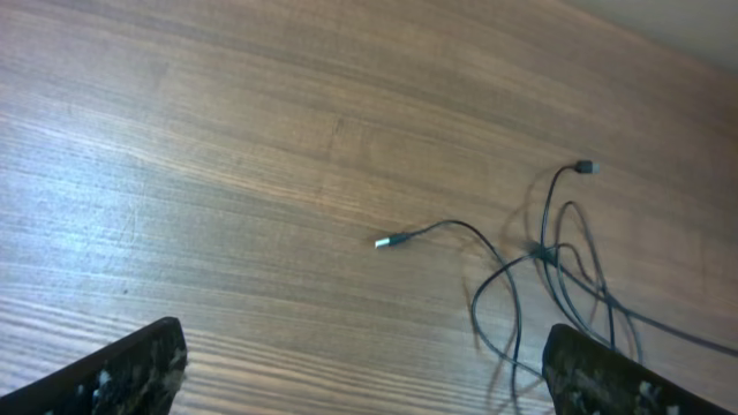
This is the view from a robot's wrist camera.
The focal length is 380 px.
the camera and the surface at 510,152 less than 24 cm apart? Write 1 for yes and 0 for no.
Answer:
0
please estimate depth for the surface at 414,218
Use centimeters.
Answer:
about 37.3 cm
Say how far the surface at 414,218 is from the surface at 510,152. Use centimeters.
Answer:
about 14.9 cm
Checking: how far is the surface at 152,301 from my camera right now in centimeters?
Answer:
about 29.2 cm
is the surface at 452,83 more distant from the lens than the surface at 338,348
Write 1 for yes and 0 for no.
Answer:
1
What depth would a depth sensor at the camera report for the surface at 114,134 in centimeters?
Answer:
about 31.8 cm
